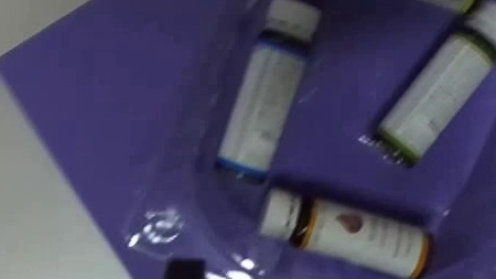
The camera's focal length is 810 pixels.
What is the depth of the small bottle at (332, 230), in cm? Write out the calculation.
Physical span ≈ 7.7 cm
Opposite edges: (264, 211), (427, 257)
Apparent span = √((427 - 264)² + (257 - 211)²) = 169 px
Depth = focal length · physical span / apparent span = 810 · 7.7 / 169 = 36.9 cm
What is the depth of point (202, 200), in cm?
37.5
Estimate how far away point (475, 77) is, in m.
0.357
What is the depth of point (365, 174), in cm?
38.0
